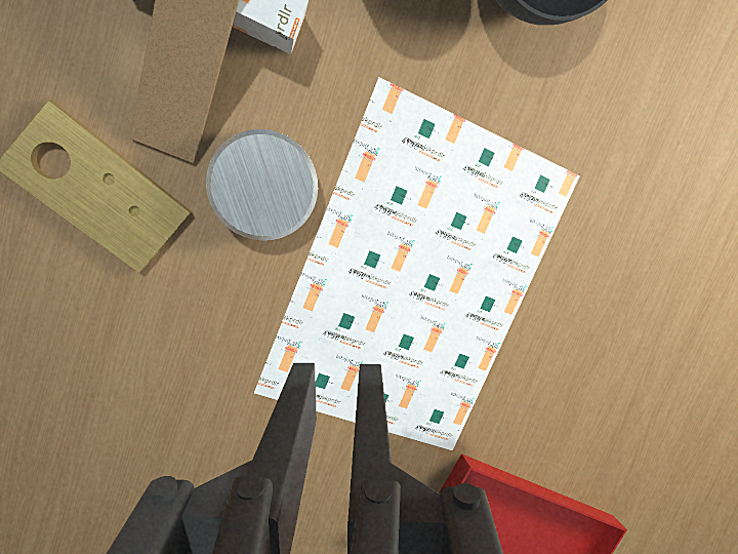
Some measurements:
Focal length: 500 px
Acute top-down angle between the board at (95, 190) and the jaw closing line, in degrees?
41°
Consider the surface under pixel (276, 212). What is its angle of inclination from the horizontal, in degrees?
0°
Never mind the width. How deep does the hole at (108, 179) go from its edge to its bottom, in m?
0.003 m
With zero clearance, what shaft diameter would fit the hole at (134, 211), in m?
0.008 m
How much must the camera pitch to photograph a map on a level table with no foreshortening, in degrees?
17°
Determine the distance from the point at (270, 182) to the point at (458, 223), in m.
0.176 m
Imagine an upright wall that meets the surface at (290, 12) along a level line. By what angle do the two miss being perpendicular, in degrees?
0°
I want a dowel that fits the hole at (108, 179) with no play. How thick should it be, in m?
0.009 m
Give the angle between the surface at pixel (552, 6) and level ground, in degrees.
50°
